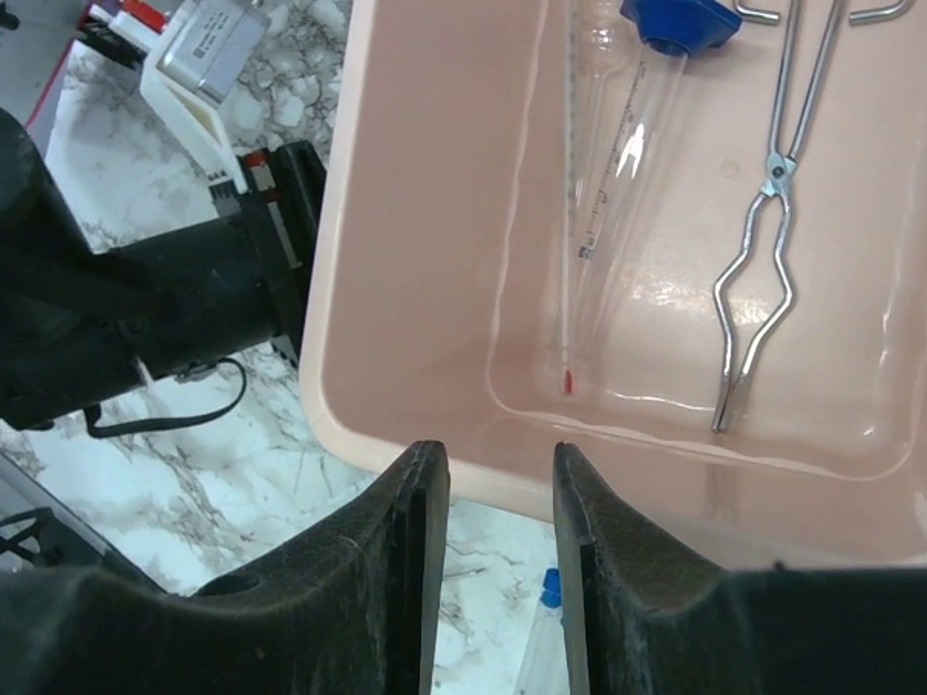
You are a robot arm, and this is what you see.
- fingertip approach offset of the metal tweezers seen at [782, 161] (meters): 0.180
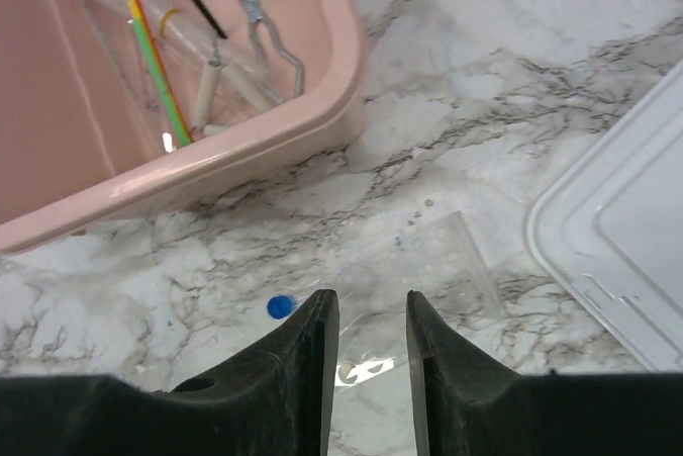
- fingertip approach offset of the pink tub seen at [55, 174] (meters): 0.113
